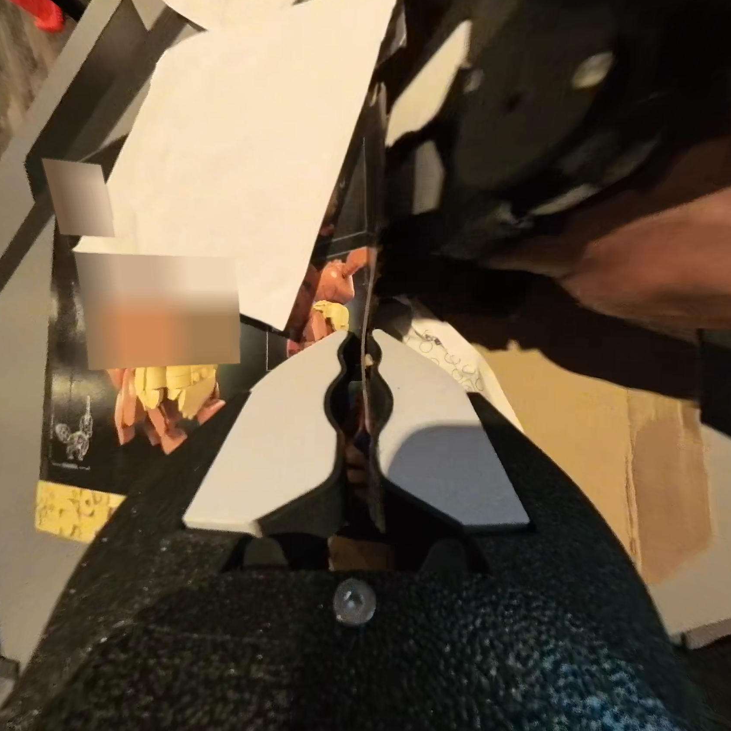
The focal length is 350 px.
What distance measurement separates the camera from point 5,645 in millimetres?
389

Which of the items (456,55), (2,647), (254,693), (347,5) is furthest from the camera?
(2,647)

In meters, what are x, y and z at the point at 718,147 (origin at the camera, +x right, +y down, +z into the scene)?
(0.077, -0.048, 0.078)

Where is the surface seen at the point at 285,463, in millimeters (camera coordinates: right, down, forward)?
(-17, 21, 74)

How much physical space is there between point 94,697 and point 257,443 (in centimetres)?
4.4

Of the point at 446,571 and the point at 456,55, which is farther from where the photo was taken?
the point at 456,55

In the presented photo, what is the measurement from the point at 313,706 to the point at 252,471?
40 mm

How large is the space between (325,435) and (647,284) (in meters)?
0.099

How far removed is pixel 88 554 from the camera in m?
0.057

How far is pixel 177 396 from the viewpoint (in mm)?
184

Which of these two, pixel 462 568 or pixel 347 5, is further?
pixel 347 5

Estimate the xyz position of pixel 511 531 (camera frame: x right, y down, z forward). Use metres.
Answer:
(0.026, 0.030, 0.063)

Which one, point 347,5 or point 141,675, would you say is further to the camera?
point 347,5

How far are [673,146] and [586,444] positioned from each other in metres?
0.132

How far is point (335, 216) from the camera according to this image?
0.146 m

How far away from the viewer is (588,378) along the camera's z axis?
0.173 meters

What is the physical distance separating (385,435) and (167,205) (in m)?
0.171

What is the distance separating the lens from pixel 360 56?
139mm

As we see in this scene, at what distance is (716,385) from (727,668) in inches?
7.93

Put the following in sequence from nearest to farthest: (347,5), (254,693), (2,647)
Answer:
(254,693)
(347,5)
(2,647)

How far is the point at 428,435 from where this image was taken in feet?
0.267

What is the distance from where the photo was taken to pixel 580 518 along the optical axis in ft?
0.213

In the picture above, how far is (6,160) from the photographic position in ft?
1.595
